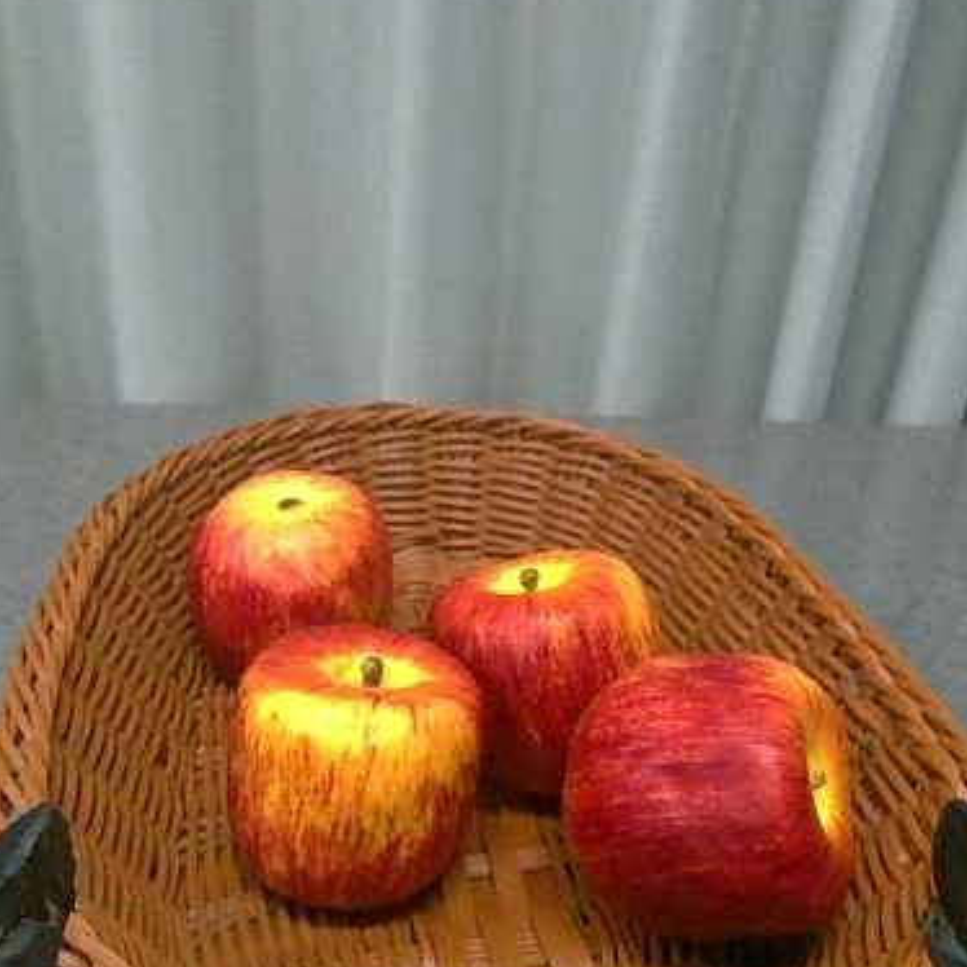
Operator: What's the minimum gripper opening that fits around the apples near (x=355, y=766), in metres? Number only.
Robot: 0.062
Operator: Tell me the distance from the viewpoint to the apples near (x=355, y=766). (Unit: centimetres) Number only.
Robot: 24.4
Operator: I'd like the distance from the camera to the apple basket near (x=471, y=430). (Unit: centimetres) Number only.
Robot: 44.7
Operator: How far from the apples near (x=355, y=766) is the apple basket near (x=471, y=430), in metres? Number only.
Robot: 0.236
